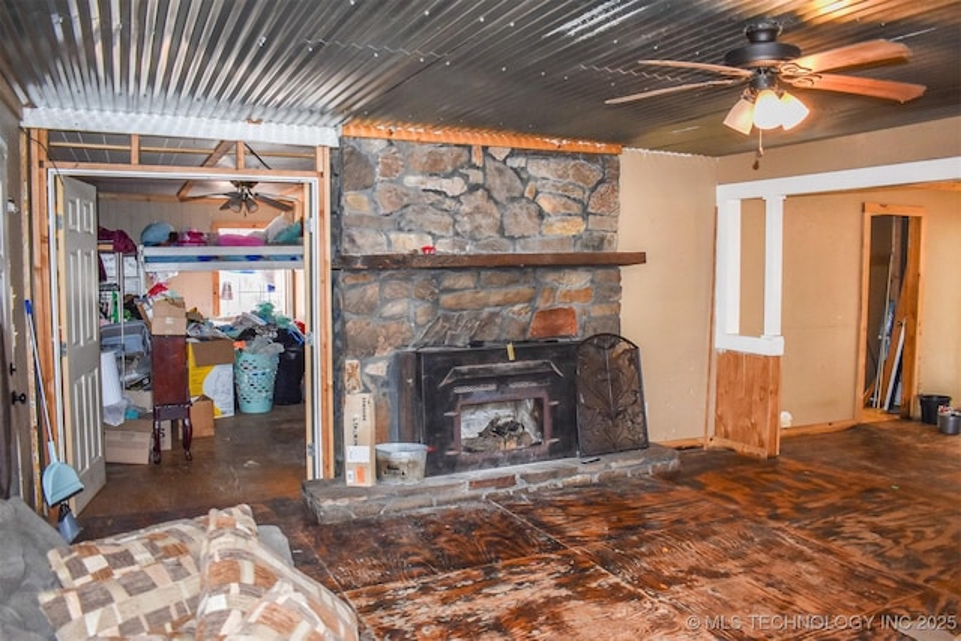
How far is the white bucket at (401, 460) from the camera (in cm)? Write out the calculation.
Edge pixels: (376, 462), (426, 462)
Physical span ≈ 30.8 cm
Span in the image = 426 - 376 = 50 px
Focal length ≈ 760 px
Distance from the camera = focal length × physical span / span in the image = 760 × 30.8 / 50 = 468.2 cm
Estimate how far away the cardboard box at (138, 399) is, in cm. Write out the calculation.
Edge pixels: (124, 396), (152, 396)
Physical span ≈ 24.3 cm
Span in the image = 152 - 124 = 28 px
Distance from the camera = focal length × physical span / span in the image = 760 × 24.3 / 28 = 659.6 cm
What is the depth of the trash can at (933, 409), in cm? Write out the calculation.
Edge pixels: (918, 399), (951, 399)
Physical span ≈ 31.2 cm
Span in the image = 951 - 918 = 33 px
Distance from the camera = focal length × physical span / span in the image = 760 × 31.2 / 33 = 718.5 cm
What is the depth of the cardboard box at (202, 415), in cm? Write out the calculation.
Edge pixels: (201, 396), (204, 438)
Physical span ≈ 37.4 cm
Span in the image = √((204 - 201)² + (438 - 396)²) = 42 px
Distance from the camera = focal length × physical span / span in the image = 760 × 37.4 / 42 = 676.8 cm
